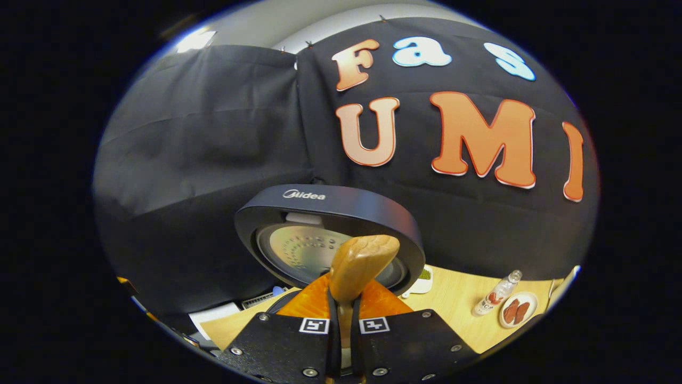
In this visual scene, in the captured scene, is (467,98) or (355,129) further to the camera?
(355,129)

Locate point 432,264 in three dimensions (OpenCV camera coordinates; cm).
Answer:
(37.1, 32.1, 57.4)

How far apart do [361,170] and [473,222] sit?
50.0cm

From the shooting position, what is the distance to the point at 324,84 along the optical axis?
0.686m

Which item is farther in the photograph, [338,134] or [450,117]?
[338,134]

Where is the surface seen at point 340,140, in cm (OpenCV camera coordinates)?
(-0.7, -28.8, 75.2)

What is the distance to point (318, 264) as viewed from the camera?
22.6 cm

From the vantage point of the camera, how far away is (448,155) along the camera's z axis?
0.454 metres

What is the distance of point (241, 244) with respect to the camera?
886 millimetres

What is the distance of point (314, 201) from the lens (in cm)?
12.5

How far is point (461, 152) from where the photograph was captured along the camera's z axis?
1.385 ft

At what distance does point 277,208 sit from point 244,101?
90.8 cm

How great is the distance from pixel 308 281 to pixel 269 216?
194 mm

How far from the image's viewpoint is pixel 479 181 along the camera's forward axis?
406 millimetres

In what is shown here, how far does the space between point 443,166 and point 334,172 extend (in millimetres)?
499

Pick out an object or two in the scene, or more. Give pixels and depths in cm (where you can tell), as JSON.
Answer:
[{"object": "spoon handle", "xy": [356, 266], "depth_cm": 8.4}, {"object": "bottle", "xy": [498, 293]}, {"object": "open lid", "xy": [331, 206], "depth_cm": 11.9}]

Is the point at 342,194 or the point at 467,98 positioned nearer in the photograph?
the point at 342,194

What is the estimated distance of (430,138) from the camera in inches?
18.47
